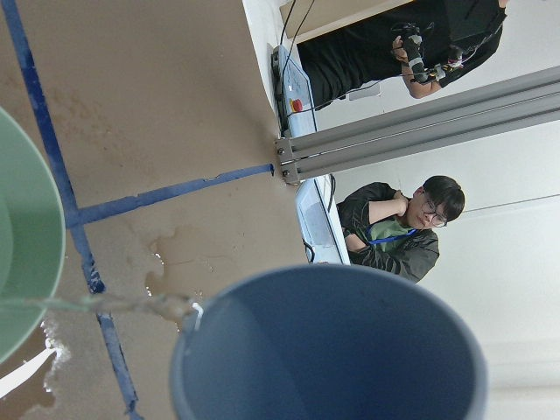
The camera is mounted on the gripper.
Need depth of the stream located at (115, 304) from the camera. [centimeters]
25.9
What distance is pixel (427, 248) from the camera at (centimeters)?
177.3
Say which is nearer to the lens: pixel (81, 15) or pixel (332, 155).
pixel (81, 15)
please estimate depth for pixel (14, 65)
[centimeters]
23.0
How far apart, point to point, are pixel (332, 155) and pixel (427, 248) (centimeters)?
136.1
I need the actual distance from the stream located at (115, 304) to pixel (149, 231), not the on-screen one. [centimeters]
6.7
